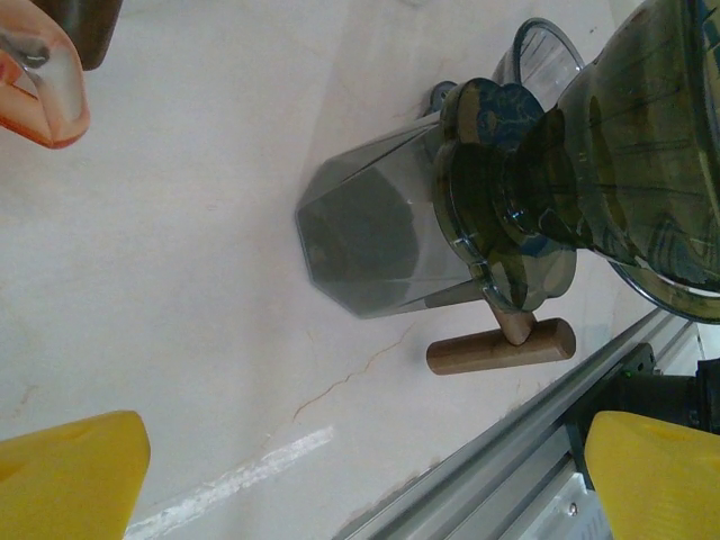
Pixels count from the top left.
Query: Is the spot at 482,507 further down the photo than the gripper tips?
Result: Yes
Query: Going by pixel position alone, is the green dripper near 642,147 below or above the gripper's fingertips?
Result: Above
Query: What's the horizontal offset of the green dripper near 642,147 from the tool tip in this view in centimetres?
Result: Right: 6.7 cm
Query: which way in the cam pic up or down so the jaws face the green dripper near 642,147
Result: Up
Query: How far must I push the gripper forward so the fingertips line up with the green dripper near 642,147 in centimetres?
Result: 4.0 cm
